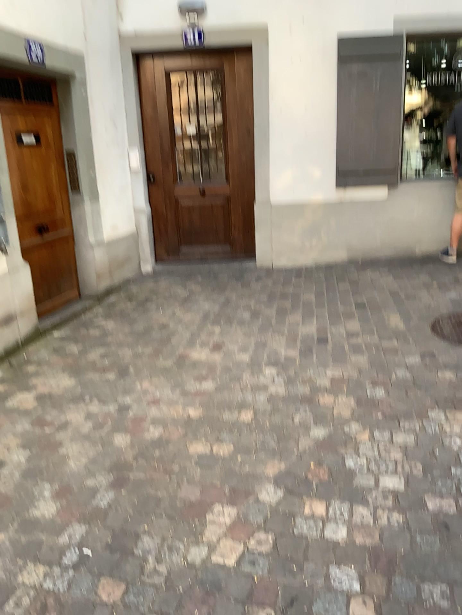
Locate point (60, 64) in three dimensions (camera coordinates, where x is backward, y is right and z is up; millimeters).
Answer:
(-4168, -1391, 1953)

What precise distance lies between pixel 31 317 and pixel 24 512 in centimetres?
207

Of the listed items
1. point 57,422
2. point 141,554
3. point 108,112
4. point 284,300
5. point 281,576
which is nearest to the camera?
point 281,576

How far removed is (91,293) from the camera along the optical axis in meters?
4.83

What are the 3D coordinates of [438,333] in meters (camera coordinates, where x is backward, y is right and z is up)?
(-3.34, 1.34, -0.18)

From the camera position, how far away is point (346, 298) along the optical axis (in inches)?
166

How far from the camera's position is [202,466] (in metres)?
2.27

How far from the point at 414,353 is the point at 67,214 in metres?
3.16

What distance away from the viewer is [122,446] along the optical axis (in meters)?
2.44

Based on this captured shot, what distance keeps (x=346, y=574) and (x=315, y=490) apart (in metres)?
0.41

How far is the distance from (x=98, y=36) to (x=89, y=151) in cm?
105

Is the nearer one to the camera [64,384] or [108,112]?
[64,384]

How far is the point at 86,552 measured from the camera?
1.84 m

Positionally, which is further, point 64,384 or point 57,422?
point 64,384

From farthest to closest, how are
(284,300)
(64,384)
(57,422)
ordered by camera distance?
1. (284,300)
2. (64,384)
3. (57,422)

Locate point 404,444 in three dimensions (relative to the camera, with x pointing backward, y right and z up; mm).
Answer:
(-2322, 777, -627)

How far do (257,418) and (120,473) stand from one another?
2.40 ft

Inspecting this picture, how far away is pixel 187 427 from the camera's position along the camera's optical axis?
8.44 feet

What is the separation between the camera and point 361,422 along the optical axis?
2.50m

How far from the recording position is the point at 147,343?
365 cm

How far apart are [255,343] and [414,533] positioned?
5.98 feet

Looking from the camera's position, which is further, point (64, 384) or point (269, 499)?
point (64, 384)

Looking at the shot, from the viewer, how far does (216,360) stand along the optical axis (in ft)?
10.8
